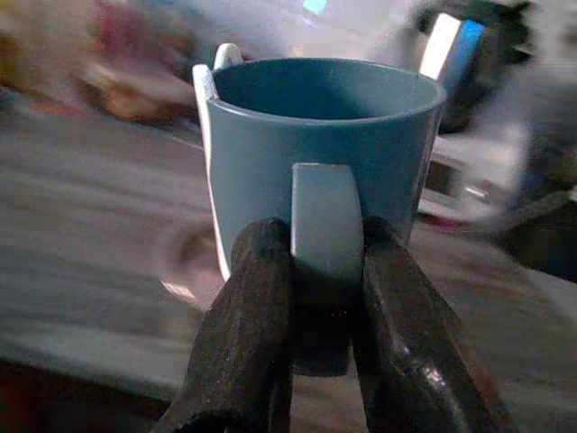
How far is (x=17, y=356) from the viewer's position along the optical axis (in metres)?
0.20

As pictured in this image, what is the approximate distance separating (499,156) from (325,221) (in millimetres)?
528

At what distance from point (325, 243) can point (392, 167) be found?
0.125 ft

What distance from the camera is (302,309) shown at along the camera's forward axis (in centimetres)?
7.9

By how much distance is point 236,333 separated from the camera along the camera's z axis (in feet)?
0.19

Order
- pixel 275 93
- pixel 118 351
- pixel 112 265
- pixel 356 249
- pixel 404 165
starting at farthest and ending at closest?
pixel 112 265
pixel 118 351
pixel 275 93
pixel 404 165
pixel 356 249

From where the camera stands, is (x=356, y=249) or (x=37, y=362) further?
(x=37, y=362)

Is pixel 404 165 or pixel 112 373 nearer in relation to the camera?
pixel 404 165

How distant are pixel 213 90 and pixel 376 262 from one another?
0.251 ft

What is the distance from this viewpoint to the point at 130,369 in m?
0.21

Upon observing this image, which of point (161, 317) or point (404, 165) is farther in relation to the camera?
point (161, 317)

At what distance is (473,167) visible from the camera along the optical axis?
0.51 meters

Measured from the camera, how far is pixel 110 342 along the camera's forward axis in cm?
21.9

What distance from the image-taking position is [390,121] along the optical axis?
91mm

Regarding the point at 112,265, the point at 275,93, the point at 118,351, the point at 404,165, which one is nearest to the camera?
the point at 404,165

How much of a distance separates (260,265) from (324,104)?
0.12m

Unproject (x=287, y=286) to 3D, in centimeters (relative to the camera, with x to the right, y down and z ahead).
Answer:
(0.0, 1.4, 6.6)

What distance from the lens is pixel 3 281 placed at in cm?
23.9

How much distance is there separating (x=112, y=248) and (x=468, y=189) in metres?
0.46

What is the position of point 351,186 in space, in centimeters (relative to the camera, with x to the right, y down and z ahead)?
(1.4, -0.5, 8.2)

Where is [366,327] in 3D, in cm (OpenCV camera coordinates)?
(1.5, 2.3, 7.0)

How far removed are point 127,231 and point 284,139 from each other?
0.910 feet

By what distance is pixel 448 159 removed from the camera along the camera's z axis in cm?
51.2
